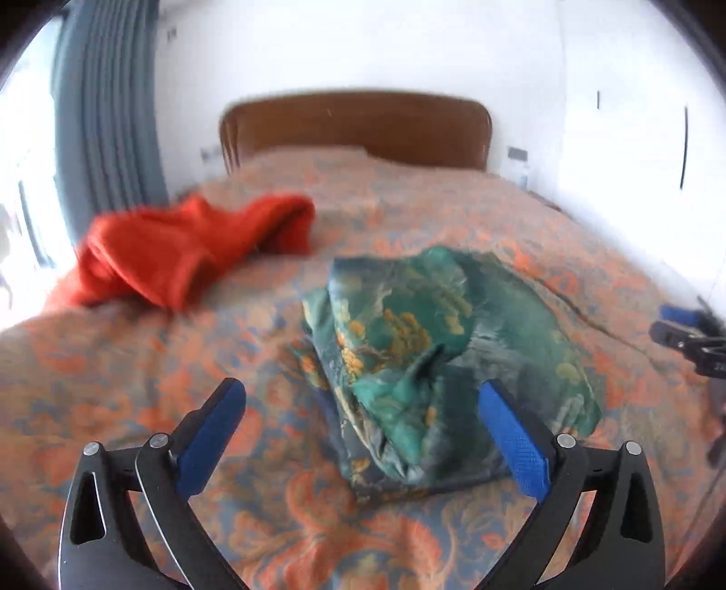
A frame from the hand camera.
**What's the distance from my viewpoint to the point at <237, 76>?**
1.28 m

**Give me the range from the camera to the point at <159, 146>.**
1.51 m

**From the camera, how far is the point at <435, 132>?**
1.39 m

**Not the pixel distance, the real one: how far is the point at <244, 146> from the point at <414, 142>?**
1.03 m

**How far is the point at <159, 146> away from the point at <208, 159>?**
0.51 m

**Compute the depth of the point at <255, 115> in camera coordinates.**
1.33 m

